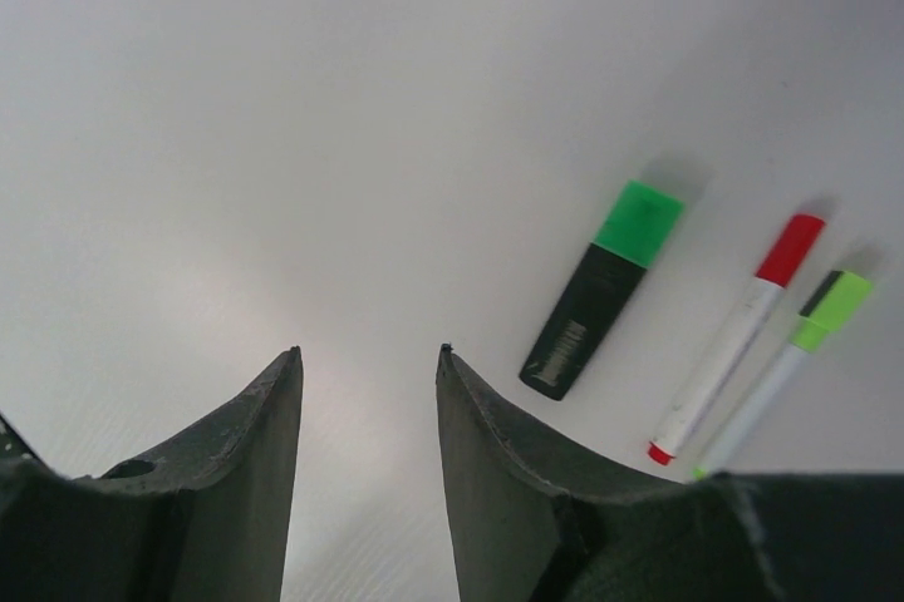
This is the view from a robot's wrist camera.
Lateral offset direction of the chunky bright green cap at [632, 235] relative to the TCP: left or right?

I'd say right.

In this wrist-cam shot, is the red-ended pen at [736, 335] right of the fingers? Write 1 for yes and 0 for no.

1

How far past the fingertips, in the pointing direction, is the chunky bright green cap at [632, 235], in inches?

Still 3.6 inches.

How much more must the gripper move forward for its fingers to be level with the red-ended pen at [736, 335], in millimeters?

Around 54 millimeters to go.

